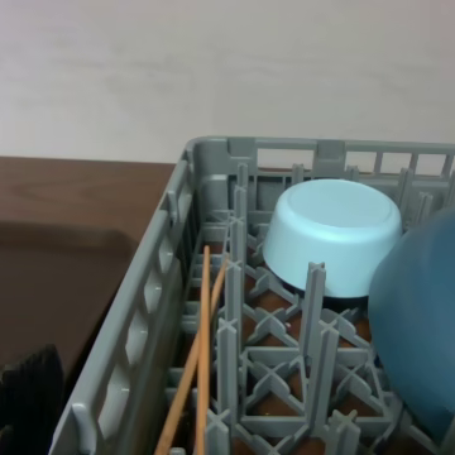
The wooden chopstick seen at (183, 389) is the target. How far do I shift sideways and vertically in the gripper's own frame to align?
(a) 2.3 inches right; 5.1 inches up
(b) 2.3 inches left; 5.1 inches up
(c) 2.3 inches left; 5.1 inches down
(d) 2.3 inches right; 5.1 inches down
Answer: c
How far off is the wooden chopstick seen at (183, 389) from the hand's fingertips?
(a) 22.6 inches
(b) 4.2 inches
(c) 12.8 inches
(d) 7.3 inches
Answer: d
